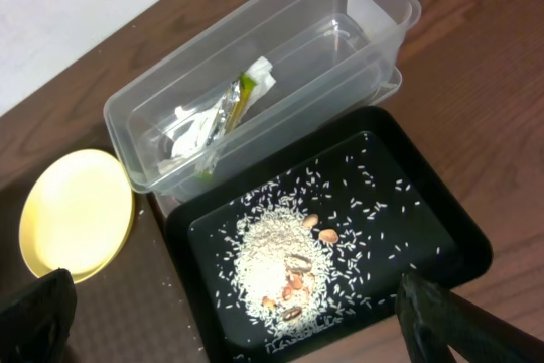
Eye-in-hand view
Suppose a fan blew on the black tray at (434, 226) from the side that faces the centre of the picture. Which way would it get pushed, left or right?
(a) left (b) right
(b)
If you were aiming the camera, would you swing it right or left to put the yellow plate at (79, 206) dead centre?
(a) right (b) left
(b)
